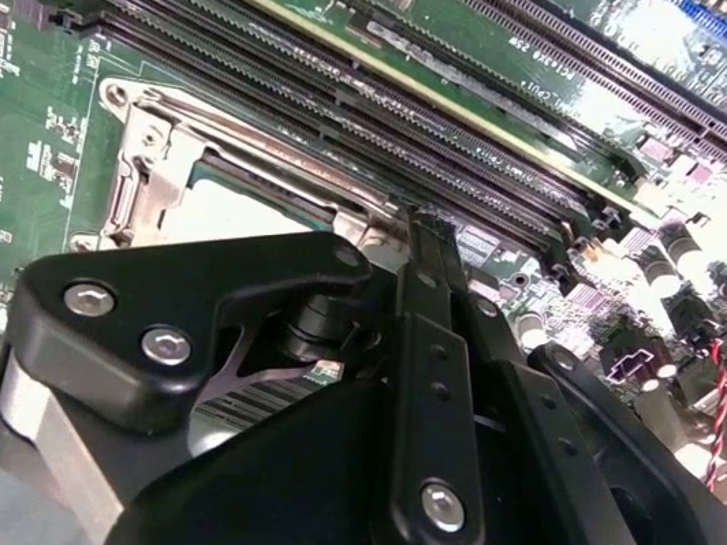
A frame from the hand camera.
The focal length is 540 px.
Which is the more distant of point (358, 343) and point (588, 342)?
point (588, 342)
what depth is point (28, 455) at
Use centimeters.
8.0 centimeters
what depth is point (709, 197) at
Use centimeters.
14.2 centimeters
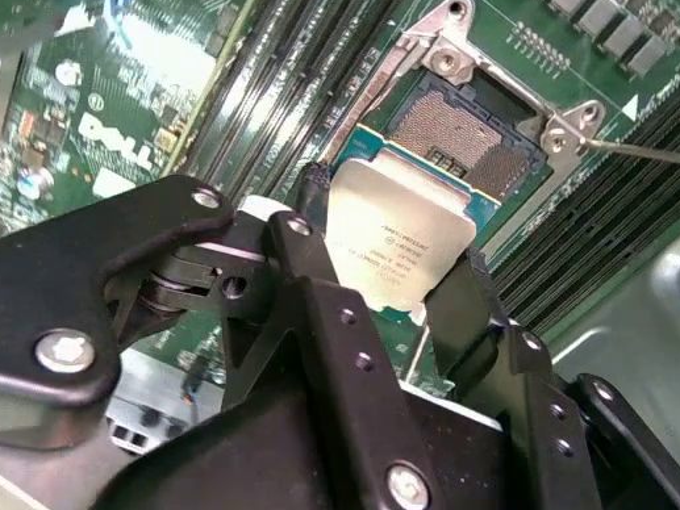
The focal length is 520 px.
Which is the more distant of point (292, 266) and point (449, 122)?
point (449, 122)
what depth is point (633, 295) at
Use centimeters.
20.0 centimeters
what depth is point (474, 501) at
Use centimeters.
7.4 centimeters
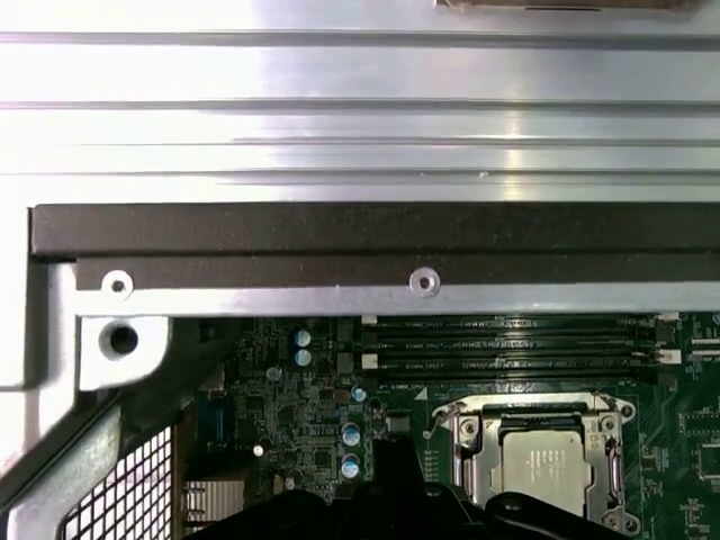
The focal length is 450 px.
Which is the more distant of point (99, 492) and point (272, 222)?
point (99, 492)
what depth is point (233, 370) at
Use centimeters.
21.6 centimeters
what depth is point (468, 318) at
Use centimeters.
22.1 centimeters
